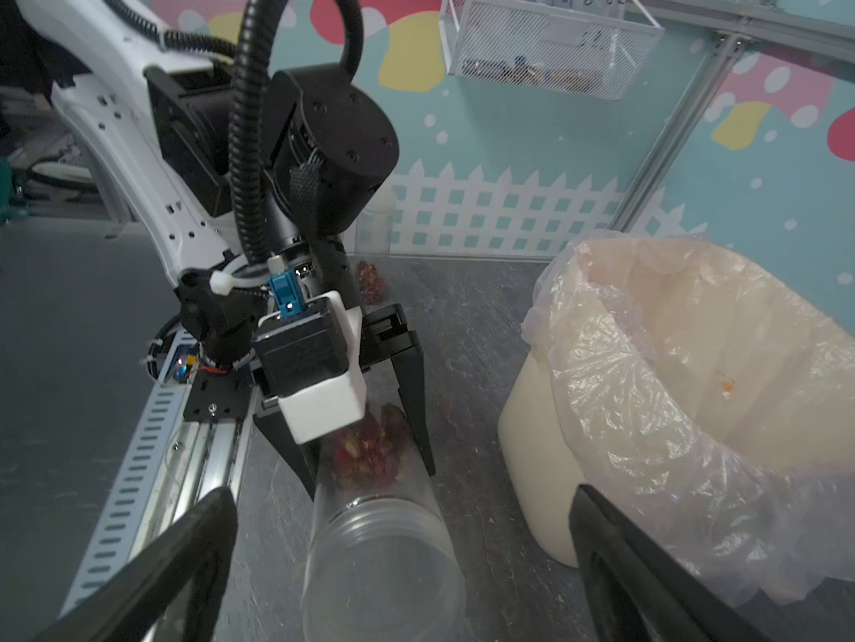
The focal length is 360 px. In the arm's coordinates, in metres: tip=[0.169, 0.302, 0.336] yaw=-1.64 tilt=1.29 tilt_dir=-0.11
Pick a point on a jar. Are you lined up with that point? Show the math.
Jar: pixel (383, 545)
Where the gripper would land if it went straight down: (380, 581)
Error right in the picture: about -0.001 m
Error up in the picture: about 0.008 m
Picture right, in the arm's axes = (cos(yaw), sin(yaw)) = (cos(-1.64), sin(-1.64)) = (-0.069, -0.998)
Picture up, in the arm's axes = (-sin(yaw), cos(yaw)) = (0.998, -0.069)
Move = error right * picture right + error up * picture up = -0.001 * (-0.069, -0.998) + 0.008 * (0.998, -0.069) = (0.008, 0.000) m
Goal = tip + move = (0.169, 0.302) + (0.008, 0.000) = (0.177, 0.302) m
Distance to move = sqrt(0.008^2 + 0.000^2) = 0.008 m
Lined up (within 0.02 m)? 0.008 < 0.02, so yes
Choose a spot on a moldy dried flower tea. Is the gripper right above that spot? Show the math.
Moldy dried flower tea: pixel (372, 444)
Where the gripper would land if it went straight down: (380, 581)
Error right in the picture: about -0.005 m
Error up in the picture: about 0.064 m
Picture right, in the arm's axes = (cos(yaw), sin(yaw)) = (cos(-1.64), sin(-1.64)) = (-0.069, -0.998)
Picture up, in the arm's axes = (-sin(yaw), cos(yaw)) = (0.998, -0.069)
Move = error right * picture right + error up * picture up = -0.005 * (-0.069, -0.998) + 0.064 * (0.998, -0.069) = (0.064, 0.001) m
Goal = tip + move = (0.169, 0.302) + (0.064, 0.001) = (0.233, 0.303) m
Distance to move = sqrt(0.064^2 + 0.001^2) = 0.064 m
Lined up (within 0.02 m)? 0.064 >= 0.02, so no
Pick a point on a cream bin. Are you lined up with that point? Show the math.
Cream bin: pixel (538, 444)
Where the gripper would land if it went straight down: (380, 581)
Error right in the picture: about 0.166 m
Error up in the picture: about 0.146 m
Picture right, in the arm's axes = (cos(yaw), sin(yaw)) = (cos(-1.64), sin(-1.64)) = (-0.069, -0.998)
Picture up, in the arm's axes = (-sin(yaw), cos(yaw)) = (0.998, -0.069)
Move = error right * picture right + error up * picture up = 0.166 * (-0.069, -0.998) + 0.146 * (0.998, -0.069) = (0.134, -0.176) m
Goal = tip + move = (0.169, 0.302) + (0.134, -0.176) = (0.303, 0.126) m
Distance to move = sqrt(0.134^2 + (-0.176)^2) = 0.221 m
Lined up (within 0.02 m)? 0.221 >= 0.02, so no
